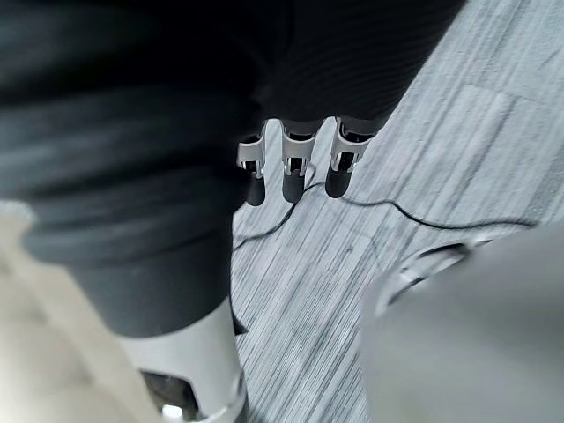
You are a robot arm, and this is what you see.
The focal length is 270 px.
What's the range from the camera to the surface at (437,148)?
(1) 310 millimeters
(2) 198 millimeters
(3) 486 millimeters
3
Seen from the camera, which is farther off, the surface at (499,363) or the surface at (334,242)?
(1) the surface at (499,363)
(2) the surface at (334,242)
2
depth of the surface at (499,137)
(1) 970 millimeters
(2) 2085 millimeters
(3) 452 millimeters
3
